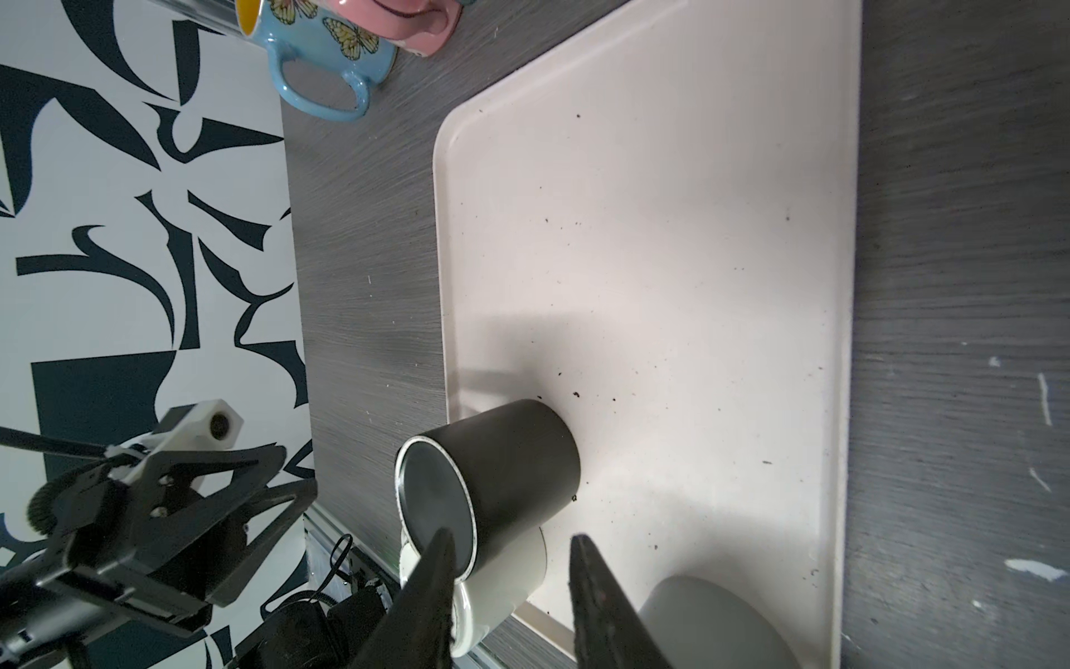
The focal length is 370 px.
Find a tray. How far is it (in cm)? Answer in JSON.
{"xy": [644, 175], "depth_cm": 21.2}
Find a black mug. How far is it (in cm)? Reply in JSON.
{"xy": [485, 475], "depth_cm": 20.5}
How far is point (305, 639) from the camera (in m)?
0.384
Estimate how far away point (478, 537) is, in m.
0.195
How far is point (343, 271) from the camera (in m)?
0.491
